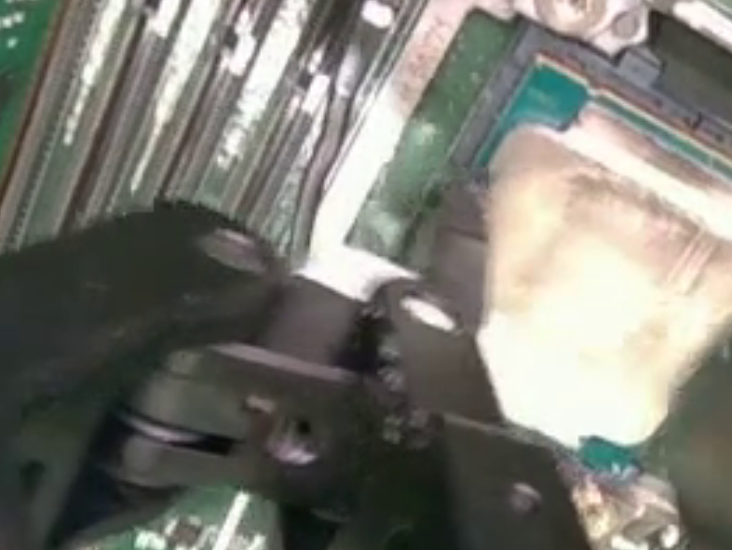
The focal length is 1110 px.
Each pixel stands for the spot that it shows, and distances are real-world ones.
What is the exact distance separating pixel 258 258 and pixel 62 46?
0.183 feet

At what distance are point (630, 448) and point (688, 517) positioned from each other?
0.094ft

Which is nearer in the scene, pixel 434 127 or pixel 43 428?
pixel 43 428

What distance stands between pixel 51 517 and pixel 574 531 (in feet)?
0.138

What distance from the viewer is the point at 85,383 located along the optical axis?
0.087 m

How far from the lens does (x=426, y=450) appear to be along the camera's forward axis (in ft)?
0.298

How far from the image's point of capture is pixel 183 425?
0.336 ft

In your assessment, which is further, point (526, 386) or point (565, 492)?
point (526, 386)

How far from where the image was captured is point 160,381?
9.9 centimetres

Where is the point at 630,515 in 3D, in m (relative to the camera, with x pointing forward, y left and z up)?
(0.176, -0.043, -0.039)

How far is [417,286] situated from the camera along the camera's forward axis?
0.395ft

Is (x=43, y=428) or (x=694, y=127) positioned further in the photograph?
(x=694, y=127)

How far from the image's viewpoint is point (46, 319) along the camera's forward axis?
0.293ft

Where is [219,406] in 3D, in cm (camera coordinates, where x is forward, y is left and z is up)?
(10.1, 1.3, -1.2)

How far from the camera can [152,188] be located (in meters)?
0.162

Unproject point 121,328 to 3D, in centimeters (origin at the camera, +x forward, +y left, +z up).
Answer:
(9.2, 1.9, -0.4)

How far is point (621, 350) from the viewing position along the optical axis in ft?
0.514

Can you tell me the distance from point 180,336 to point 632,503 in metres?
0.102

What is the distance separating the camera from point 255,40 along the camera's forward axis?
0.149 metres

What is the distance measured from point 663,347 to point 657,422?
0.014 meters

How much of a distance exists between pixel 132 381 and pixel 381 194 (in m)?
0.069
